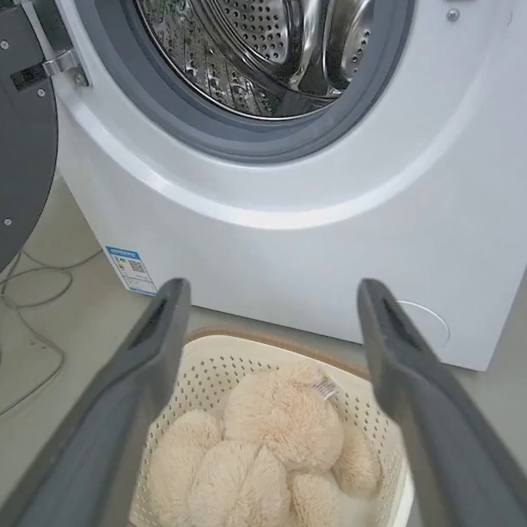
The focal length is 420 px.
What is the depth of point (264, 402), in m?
0.47
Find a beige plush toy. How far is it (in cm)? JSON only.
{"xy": [242, 484], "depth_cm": 41.3}
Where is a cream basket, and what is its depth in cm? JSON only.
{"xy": [227, 353], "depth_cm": 53.3}
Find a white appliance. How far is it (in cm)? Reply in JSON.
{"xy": [307, 134], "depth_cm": 43.4}
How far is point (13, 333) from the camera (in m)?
0.81
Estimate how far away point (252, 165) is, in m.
0.50
